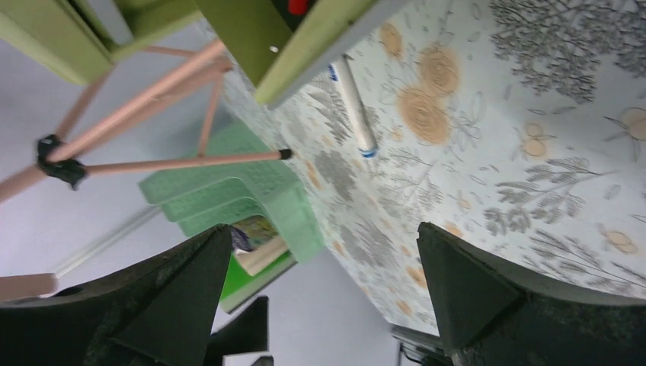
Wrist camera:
* **the white marker @ [342, 78] left-right relation to gripper:** right
* **fingertip plane to the white marker @ [342, 78] (centimetres):** 16
